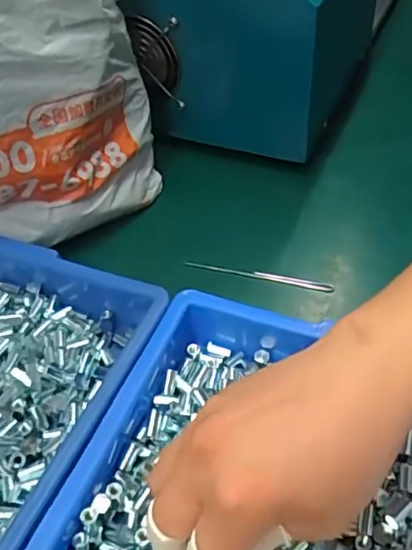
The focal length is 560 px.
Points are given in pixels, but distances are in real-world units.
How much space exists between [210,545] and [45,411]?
0.168 metres

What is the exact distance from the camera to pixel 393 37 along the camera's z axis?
902 mm

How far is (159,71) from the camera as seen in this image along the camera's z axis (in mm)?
544

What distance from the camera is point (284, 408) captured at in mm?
245

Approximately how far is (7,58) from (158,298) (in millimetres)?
189

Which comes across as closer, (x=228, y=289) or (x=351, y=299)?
(x=351, y=299)

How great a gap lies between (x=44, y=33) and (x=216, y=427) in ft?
0.999

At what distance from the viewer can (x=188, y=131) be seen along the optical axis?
593 millimetres

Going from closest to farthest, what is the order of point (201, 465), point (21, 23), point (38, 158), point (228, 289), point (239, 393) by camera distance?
point (201, 465)
point (239, 393)
point (21, 23)
point (38, 158)
point (228, 289)

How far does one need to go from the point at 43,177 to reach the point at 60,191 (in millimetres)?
23

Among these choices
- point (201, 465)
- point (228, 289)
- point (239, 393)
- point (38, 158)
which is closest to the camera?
point (201, 465)

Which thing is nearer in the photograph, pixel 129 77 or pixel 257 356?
pixel 257 356

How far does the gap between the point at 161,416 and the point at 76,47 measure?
0.895ft

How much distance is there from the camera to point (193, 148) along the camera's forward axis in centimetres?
59.8

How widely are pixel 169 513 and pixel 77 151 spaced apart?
0.290 metres

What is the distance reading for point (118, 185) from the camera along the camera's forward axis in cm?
49.5

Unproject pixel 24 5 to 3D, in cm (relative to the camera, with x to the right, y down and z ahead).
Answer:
(-12.2, -18.2, 38.2)

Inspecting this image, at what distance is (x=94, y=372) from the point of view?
15.13 inches

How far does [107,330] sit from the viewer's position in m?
0.410

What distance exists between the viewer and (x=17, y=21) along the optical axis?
38.2 cm

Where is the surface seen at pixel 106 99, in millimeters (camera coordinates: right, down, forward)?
(-80, -142, 456)

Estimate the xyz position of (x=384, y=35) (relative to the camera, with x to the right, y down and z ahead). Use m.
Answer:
(0.295, -0.394, 0.896)

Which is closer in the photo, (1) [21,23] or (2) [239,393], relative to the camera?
(2) [239,393]
